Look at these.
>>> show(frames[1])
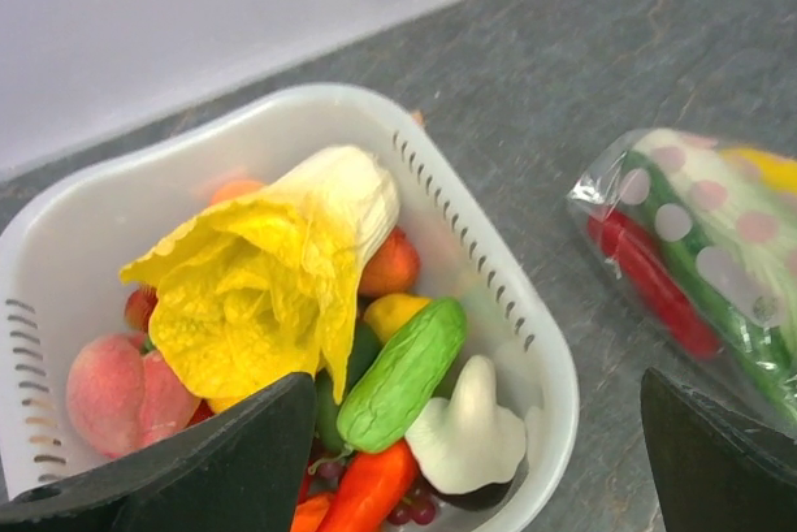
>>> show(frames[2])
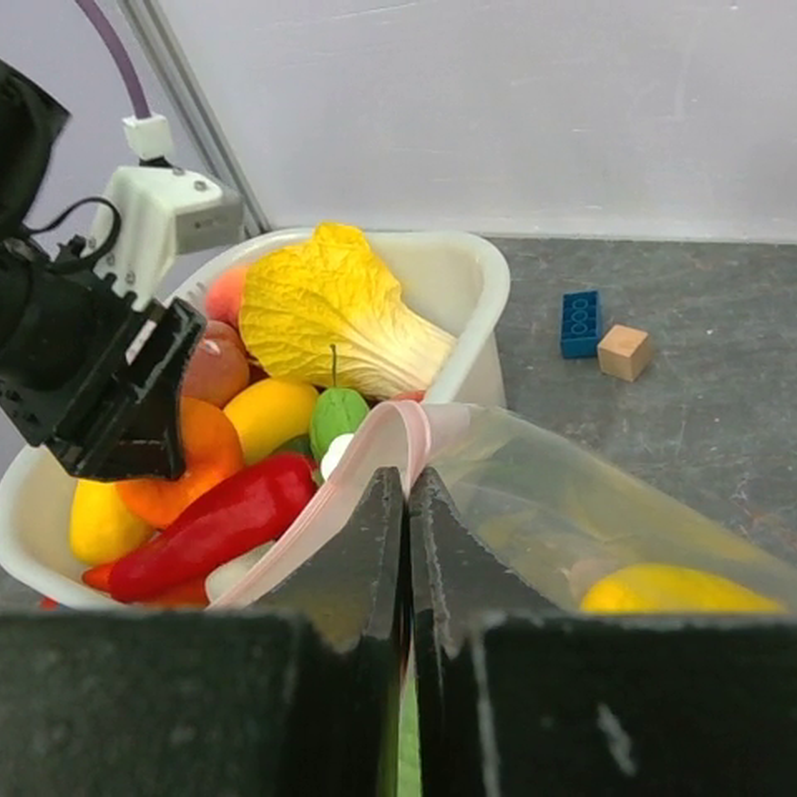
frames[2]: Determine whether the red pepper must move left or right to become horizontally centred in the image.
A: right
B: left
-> A
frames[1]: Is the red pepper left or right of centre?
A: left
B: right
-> B
